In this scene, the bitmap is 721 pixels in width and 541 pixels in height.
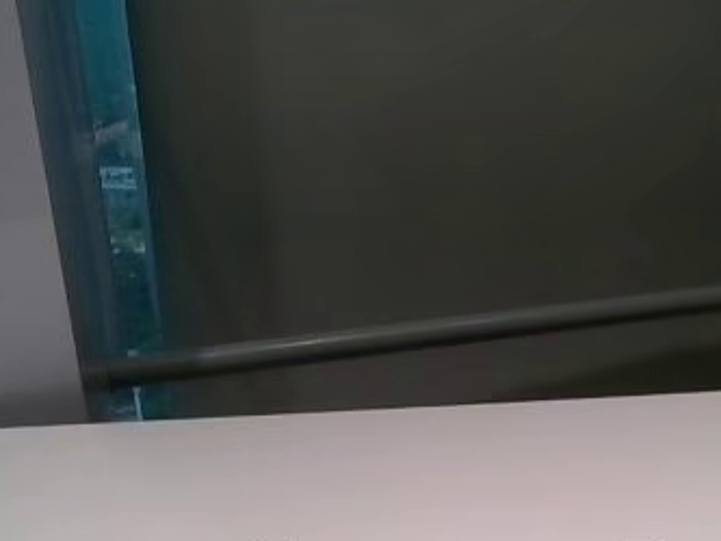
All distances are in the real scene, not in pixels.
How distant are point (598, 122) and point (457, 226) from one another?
182 millimetres

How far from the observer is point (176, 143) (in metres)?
0.832

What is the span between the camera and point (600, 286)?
939mm

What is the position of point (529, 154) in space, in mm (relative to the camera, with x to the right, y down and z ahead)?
(176, -119, 884)

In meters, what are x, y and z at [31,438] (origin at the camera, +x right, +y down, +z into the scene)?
(-0.182, 0.094, 0.476)

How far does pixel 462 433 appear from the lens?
1.474ft

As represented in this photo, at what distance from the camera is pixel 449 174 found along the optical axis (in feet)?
2.877

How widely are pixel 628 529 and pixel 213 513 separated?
0.186 m

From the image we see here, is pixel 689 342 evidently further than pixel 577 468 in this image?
Yes

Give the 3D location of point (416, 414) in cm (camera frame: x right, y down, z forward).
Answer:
(3.2, 8.2, 47.8)

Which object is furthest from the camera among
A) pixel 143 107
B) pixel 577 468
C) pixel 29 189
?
pixel 143 107

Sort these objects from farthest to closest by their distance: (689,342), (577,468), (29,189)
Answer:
(689,342) > (29,189) > (577,468)

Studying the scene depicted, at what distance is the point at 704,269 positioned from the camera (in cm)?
95.2

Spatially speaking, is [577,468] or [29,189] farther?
[29,189]

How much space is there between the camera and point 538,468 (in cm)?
40.6

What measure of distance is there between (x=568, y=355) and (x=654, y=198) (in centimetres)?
19.8

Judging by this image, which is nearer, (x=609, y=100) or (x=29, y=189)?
(x=29, y=189)

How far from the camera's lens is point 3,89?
51.4 centimetres

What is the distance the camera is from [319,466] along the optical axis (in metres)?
0.424

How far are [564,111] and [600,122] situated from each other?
0.141 ft

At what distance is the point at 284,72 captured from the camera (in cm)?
82.8

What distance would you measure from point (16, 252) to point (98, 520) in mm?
221

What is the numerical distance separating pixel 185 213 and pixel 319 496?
0.506 metres
